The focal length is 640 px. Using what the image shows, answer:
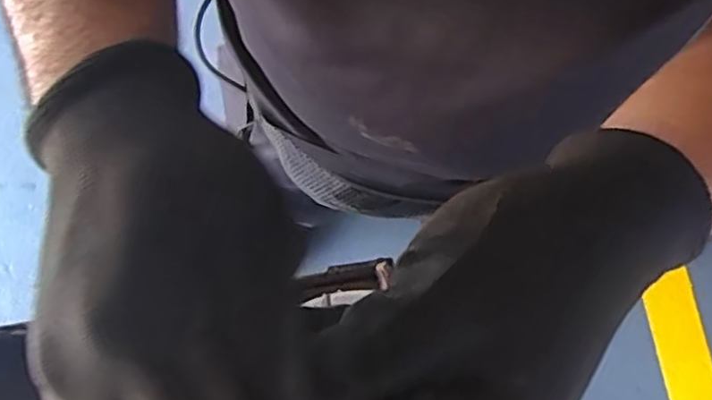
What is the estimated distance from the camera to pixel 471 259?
0.173 meters

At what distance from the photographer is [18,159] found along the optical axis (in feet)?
4.474

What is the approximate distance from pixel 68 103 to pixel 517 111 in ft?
0.641

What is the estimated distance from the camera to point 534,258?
0.177m

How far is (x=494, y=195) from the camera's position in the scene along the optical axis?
0.184 meters

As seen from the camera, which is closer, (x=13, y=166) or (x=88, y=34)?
(x=88, y=34)

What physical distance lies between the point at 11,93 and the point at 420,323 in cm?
157.7

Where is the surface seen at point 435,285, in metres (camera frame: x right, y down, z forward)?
(0.021, 0.023, 0.170)

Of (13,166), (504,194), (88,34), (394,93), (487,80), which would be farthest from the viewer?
(13,166)

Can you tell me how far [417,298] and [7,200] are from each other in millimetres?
1400

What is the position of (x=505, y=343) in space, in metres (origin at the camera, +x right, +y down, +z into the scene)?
(0.040, 0.038, 0.171)

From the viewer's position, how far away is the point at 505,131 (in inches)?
12.75

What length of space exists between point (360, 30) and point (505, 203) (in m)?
0.140

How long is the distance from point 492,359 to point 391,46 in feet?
0.553

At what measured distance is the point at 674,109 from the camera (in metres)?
0.214

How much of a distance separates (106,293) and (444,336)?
87 millimetres

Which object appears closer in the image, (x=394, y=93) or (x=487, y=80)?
(x=487, y=80)

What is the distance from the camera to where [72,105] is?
0.673ft

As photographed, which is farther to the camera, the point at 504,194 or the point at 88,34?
the point at 88,34

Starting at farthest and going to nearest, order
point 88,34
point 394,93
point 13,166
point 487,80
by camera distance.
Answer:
point 13,166, point 394,93, point 487,80, point 88,34

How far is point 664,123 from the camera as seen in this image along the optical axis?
8.25 inches

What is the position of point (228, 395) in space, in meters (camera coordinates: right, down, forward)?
(-0.032, 0.050, 0.161)

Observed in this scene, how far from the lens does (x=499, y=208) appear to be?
18.0 centimetres
